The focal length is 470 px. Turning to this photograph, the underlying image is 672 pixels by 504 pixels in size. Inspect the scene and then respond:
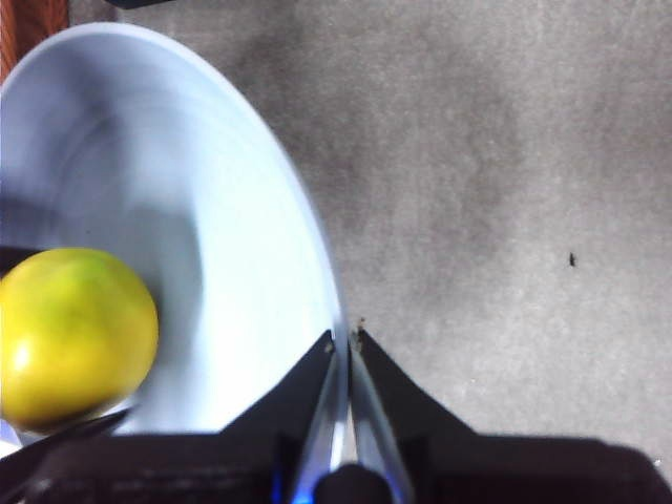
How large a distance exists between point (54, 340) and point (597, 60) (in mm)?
222

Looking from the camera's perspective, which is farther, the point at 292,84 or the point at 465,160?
the point at 292,84

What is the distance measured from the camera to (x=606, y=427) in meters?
0.19

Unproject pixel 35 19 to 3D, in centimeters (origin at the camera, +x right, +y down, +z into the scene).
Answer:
(-18.5, -13.8, 28.2)

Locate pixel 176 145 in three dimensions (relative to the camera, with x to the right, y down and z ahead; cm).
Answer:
(-6.0, -3.8, 17.0)

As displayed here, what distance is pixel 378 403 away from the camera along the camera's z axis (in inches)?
3.54

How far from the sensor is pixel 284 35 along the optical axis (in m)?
0.25

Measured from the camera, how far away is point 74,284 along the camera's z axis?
162mm

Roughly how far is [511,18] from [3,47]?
10.19 inches

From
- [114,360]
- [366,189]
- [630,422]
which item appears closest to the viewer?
[114,360]

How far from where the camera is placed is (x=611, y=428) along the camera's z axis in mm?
193

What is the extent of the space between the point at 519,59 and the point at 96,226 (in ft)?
0.62

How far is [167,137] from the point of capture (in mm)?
171

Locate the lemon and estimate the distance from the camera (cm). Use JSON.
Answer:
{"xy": [67, 331], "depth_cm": 15.4}

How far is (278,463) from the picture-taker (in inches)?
2.39

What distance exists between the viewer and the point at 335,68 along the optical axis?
0.777 feet

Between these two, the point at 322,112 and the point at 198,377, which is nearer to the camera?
the point at 198,377

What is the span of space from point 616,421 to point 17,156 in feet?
0.86
